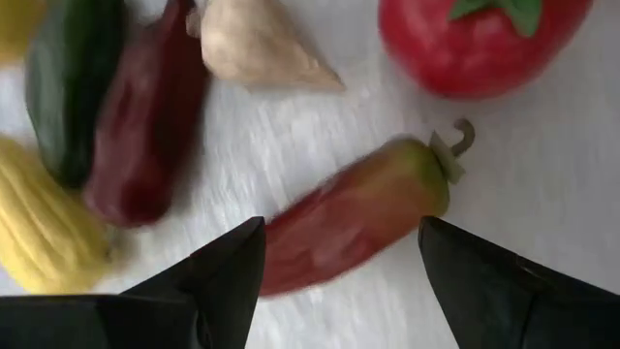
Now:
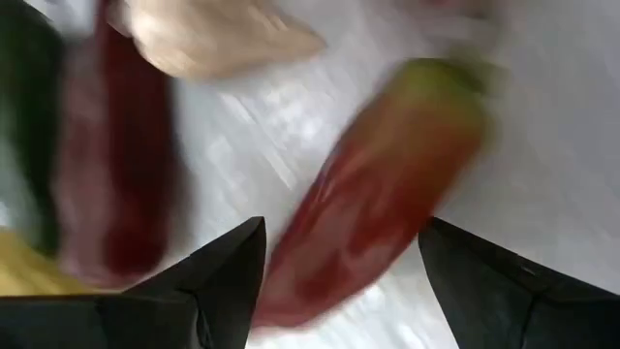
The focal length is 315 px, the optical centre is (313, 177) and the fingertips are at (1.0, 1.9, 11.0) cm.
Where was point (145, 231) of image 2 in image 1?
[156, 189]
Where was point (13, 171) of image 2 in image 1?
[57, 104]
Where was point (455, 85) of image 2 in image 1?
[433, 165]
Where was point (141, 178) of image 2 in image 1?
[167, 149]
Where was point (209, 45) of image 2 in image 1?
[259, 66]
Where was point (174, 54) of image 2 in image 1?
[228, 65]
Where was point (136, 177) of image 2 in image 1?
[163, 147]
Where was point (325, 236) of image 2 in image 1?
[306, 236]
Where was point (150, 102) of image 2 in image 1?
[191, 90]
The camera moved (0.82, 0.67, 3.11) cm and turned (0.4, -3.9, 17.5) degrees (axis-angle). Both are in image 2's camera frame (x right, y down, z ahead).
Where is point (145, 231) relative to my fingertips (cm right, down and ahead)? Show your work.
Same point in image 1: (156, 189)
Lens distortion: small
With the camera's turn undone = (156, 189) rotated by (-0.4, 3.9, -17.5) degrees = (192, 233)
Disparity in x = 192 − 145 = 47 px
Pixels from centre = 192 − 313 = -121 px
Depth = (focal length × move right − pixels from centre × move ahead) ÷ disparity = (315 × 0.82 − (-121) × 3.11) ÷ 47 = (258.3 − (-376.31)) ÷ 47 = 634.61 ÷ 47 = 13.5 cm
Right of the camera = (x − centre x) × depth ÷ focal length = (145 − 313) × 13.5 ÷ 315 = -7.2 cm
Down from the camera = (y − centre y) × depth ÷ focal length = (231 − 177) × 13.5 ÷ 315 = 2.3 cm
From the fingertips = (right, down, depth) − fingertips = (-7.2, 2.3, 13.5) − (1.0, 1.9, 11.0) = (-8.2, 0.4, 2.5) cm
Between the fingers? no
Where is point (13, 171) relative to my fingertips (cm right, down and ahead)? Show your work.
Same point in image 1: (57, 104)
Lens distortion: small
With the camera's turn undone = (57, 104) rotated by (-0.4, 3.9, -17.5) degrees = (82, 183)
Disparity in x = 82 − 13 = 69 px
Pixels from centre = 82 − 313 = -231 px
Depth = (focal length × move right − pixels from centre × move ahead) ÷ disparity = (315 × 0.82 − (-231) × 3.11) ÷ 69 = (258.3 − (-718.41)) ÷ 69 = 976.71 ÷ 69 = 14.2 cm
Right of the camera ≈ -13.7 cm
Down from the camera ≈ -0.3 cm
From the fingertips = (right, down, depth) − fingertips = (-13.7, -0.3, 14.2) − (1.0, 1.9, 11.0) = (-14.7, -2.2, 3.2) cm
Between the fingers? no
